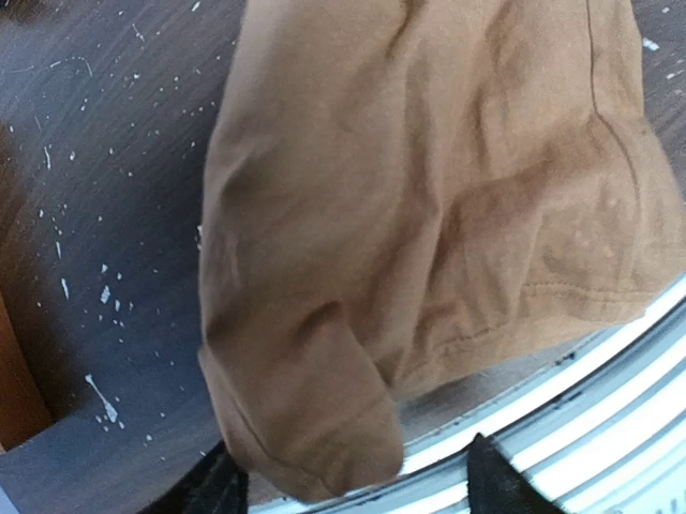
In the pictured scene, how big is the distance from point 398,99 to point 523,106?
0.146ft

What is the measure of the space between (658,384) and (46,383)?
0.360 meters

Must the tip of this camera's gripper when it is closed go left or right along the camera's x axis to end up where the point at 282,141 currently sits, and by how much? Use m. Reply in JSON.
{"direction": "left", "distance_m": 0.022}

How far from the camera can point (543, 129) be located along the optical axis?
0.107 meters

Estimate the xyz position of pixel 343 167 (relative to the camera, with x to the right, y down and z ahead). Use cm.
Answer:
(-0.3, -2.9, 10.2)

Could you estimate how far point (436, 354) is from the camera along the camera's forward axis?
11.7 centimetres

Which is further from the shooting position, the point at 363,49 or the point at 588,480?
the point at 588,480

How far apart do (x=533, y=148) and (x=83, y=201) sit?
0.211 meters

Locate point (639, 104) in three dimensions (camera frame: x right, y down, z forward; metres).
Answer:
(0.114, -0.065, 0.102)

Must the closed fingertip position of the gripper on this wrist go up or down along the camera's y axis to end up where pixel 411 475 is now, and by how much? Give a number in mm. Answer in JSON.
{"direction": "down", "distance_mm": 45}

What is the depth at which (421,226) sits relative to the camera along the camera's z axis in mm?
107

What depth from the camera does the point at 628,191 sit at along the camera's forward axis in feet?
0.332

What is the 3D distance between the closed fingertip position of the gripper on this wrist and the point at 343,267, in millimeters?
54

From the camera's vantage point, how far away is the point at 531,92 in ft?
0.343

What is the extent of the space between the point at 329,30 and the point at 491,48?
0.057m

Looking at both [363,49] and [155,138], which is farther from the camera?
[155,138]

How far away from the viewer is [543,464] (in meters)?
0.133

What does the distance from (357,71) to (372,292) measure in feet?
0.224

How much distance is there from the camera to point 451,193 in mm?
111

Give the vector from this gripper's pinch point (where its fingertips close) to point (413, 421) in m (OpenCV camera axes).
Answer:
(0.024, 0.012, 0.047)

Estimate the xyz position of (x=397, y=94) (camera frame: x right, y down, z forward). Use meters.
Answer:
(0.014, -0.054, 0.102)

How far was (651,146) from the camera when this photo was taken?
101mm

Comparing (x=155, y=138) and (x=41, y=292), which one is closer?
(x=155, y=138)

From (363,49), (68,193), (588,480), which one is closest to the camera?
(363,49)

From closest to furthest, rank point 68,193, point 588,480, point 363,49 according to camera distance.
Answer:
point 363,49 < point 588,480 < point 68,193

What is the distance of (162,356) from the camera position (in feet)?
0.508

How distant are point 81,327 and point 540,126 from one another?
0.241 metres
